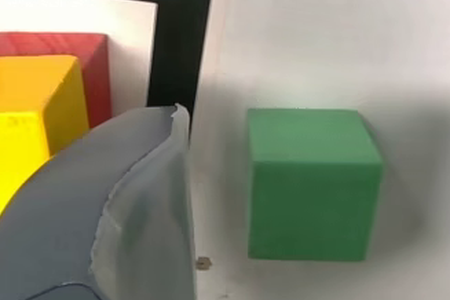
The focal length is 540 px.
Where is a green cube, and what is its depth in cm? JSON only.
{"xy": [317, 164], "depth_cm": 16.4}
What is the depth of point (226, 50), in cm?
18.8
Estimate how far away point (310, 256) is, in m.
0.18
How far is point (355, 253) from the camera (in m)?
0.18
